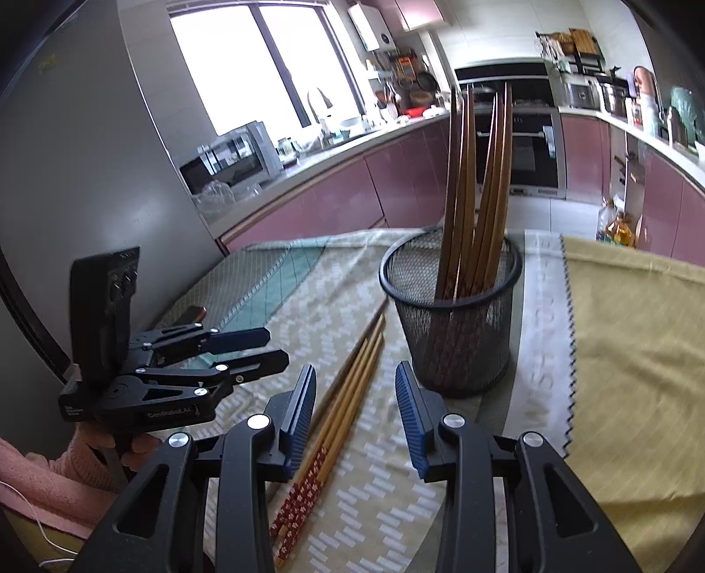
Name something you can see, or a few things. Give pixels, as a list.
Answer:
- black mesh cup (458,344)
- pink sleeve (53,476)
- yellow cloth (625,352)

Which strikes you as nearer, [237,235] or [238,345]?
[238,345]

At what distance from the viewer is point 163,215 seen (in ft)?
1.524

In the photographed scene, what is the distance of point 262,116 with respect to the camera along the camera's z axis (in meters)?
1.288

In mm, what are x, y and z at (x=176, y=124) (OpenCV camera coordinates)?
(-844, -855, 857)

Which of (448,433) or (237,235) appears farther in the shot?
(237,235)

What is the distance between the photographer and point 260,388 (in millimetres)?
259

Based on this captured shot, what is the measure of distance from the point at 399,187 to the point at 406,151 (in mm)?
248

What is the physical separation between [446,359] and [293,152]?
1516 millimetres

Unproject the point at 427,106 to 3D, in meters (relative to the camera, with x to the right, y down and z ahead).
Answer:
(0.676, -1.840, 1.943)

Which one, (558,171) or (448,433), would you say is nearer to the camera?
(448,433)

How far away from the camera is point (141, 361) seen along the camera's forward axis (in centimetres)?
14.5

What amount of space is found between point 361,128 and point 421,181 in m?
0.712

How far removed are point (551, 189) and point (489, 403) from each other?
2.338 metres

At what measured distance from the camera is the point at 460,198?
0.167 meters

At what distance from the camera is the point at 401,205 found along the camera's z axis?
133.7cm

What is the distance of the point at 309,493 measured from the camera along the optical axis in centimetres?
15.8

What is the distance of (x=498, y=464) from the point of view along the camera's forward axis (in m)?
0.063
